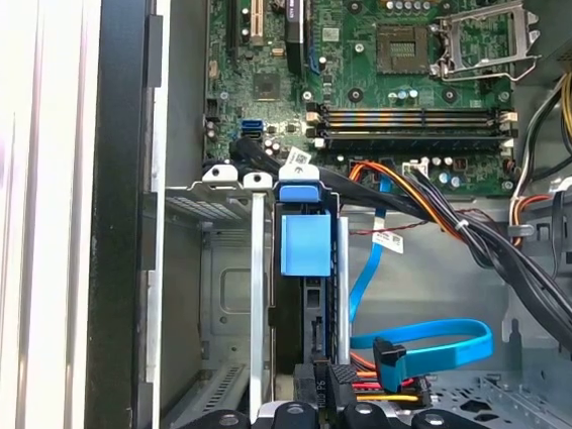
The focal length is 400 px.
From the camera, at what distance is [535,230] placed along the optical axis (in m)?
0.27

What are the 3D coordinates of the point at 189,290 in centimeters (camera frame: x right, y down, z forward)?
(-6.8, 5.4, 28.5)

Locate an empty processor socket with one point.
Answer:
(402, 49)

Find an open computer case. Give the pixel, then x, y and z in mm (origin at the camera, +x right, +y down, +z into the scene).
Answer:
(128, 235), at (-61, 8, 157)

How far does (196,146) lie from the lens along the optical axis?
11.26 inches

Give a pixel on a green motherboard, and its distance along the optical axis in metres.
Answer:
[380,83], 0.322 metres

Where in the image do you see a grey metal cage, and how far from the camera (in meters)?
(229, 305), 0.321 meters

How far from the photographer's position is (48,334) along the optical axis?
329 millimetres

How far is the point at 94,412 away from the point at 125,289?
0.05 meters

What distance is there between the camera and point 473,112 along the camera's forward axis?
0.31 meters

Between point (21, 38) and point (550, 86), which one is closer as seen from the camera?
point (550, 86)

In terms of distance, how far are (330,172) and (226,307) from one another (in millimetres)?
146

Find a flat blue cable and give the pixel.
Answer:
[433,359]

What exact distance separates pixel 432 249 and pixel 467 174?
66mm

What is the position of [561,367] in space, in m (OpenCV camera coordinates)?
(0.183, 0.102, 0.254)

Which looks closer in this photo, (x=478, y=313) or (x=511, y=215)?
(x=511, y=215)

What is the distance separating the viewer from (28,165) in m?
0.35

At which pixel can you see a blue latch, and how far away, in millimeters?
[306, 235], 171 millimeters

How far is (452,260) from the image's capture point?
322 millimetres

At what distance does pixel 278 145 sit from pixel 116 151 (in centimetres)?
16.2

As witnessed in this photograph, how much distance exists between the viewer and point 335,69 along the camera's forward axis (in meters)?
0.33

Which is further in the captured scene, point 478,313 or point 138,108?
point 478,313

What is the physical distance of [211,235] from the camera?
1.074ft
